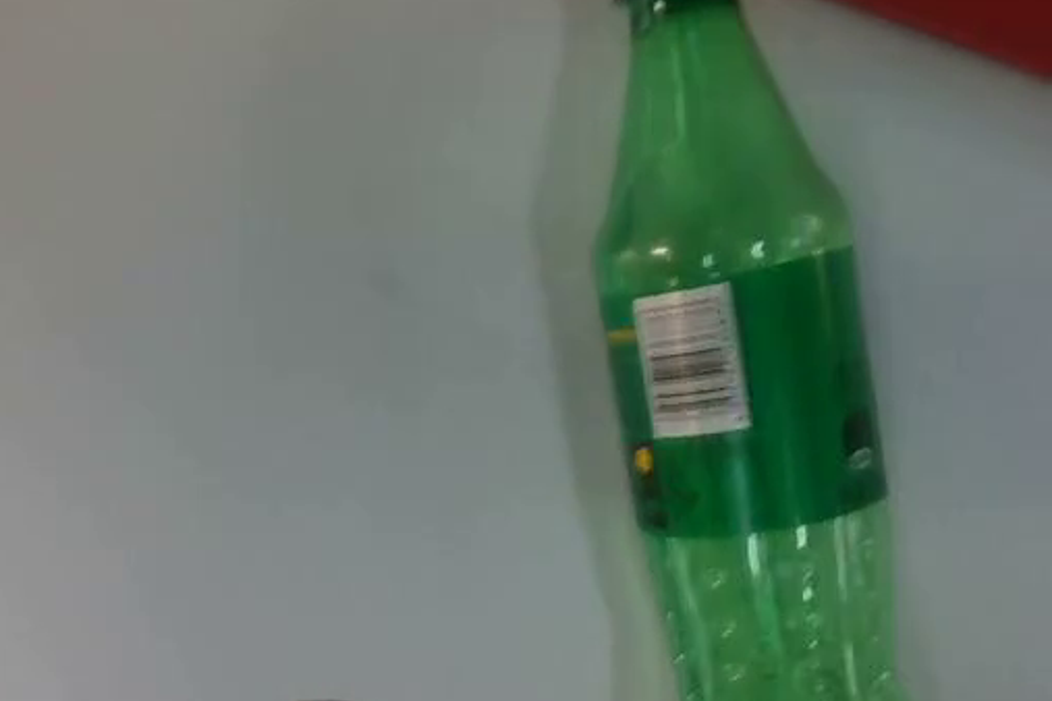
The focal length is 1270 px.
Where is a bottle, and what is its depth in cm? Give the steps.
Location: (727, 283)
Endpoints: (623, 430), (872, 393)
Size in the image = √((872 - 623)² + (430 - 393)²) = 252 px
Actual size ≈ 5.8 cm
Distance from the camera = focal length × actual size / size in the image = 1270 × 5.8 / 252 = 29.2 cm
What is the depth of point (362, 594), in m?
0.34
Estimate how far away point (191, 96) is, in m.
0.33
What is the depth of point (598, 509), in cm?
34.6
